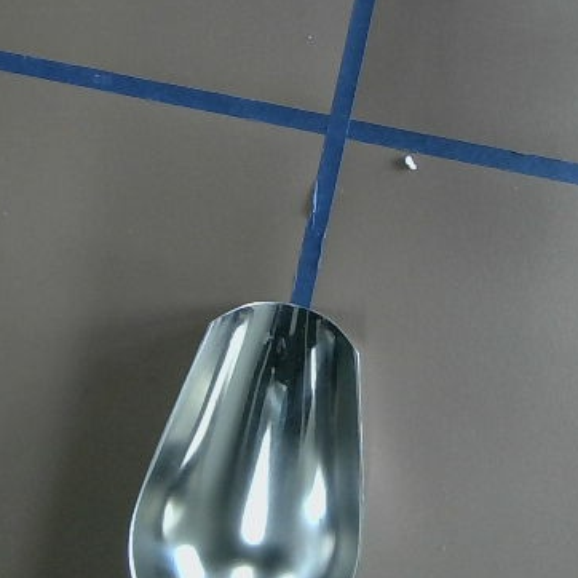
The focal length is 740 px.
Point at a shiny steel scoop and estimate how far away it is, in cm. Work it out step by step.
Position in the image: (248, 498)
Edge pixels: (160, 443), (360, 443)
Apparent size = 360 - 160 = 200 px
True size ≈ 8.9 cm
Distance from the camera = focal length × true size / apparent size = 740 × 8.9 / 200 = 32.9 cm
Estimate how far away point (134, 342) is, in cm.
35.9
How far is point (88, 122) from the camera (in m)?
0.368
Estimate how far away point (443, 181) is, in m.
0.359
